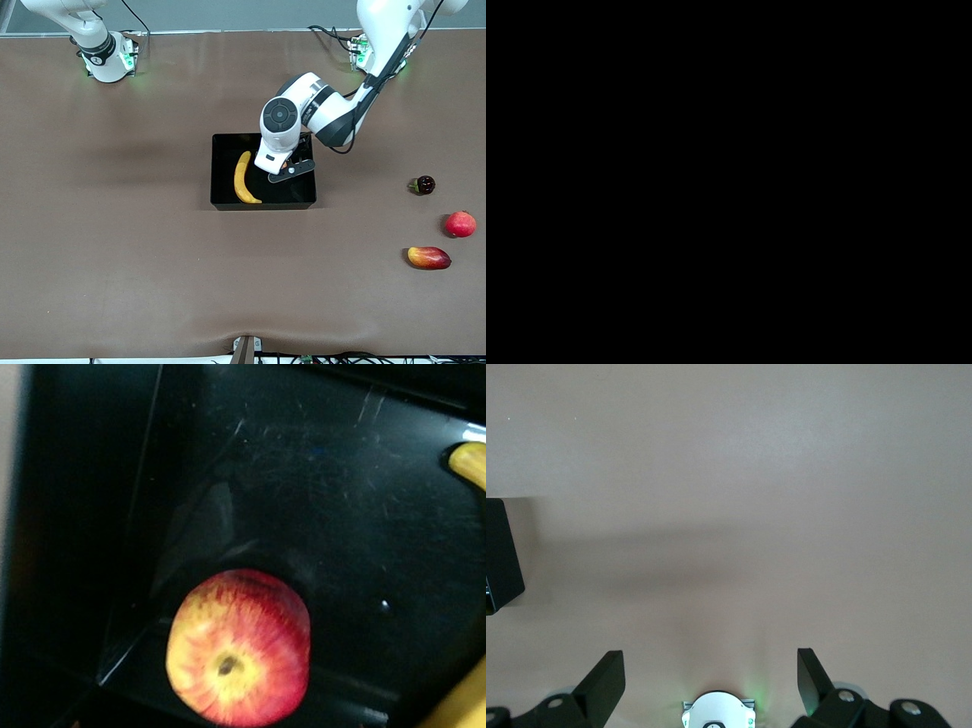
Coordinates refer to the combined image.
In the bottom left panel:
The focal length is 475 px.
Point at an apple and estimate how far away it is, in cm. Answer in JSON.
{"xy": [238, 649], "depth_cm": 20.5}
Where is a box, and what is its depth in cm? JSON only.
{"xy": [100, 453], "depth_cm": 21.6}
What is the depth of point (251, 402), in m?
0.239
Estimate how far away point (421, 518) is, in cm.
24.1
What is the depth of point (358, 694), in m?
0.273
